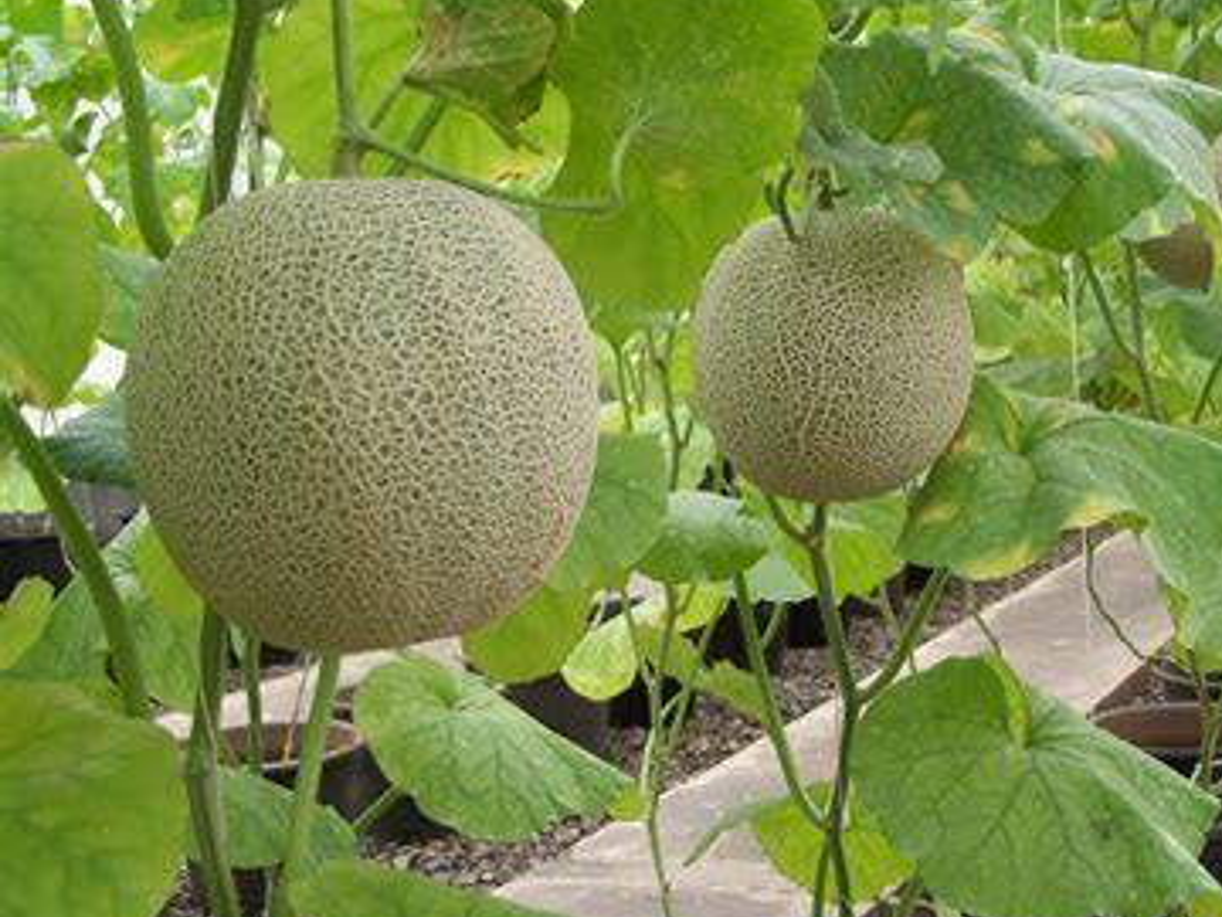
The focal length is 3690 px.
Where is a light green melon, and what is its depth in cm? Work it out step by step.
Location: (361, 412)
Opposite edges: (334, 181), (392, 643)
Apparent span = √((392 - 334)² + (643 - 181)²) = 466 px
Physical span ≈ 15.8 cm
Distance from the camera = focal length · physical span / apparent span = 3690 · 15.8 / 466 = 125.1 cm
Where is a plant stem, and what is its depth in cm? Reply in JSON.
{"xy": [208, 793], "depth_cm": 148.2}
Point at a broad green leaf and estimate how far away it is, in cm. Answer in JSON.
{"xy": [1033, 806], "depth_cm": 180.4}
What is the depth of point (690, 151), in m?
1.434
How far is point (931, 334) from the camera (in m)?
1.711
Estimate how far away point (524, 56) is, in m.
1.382
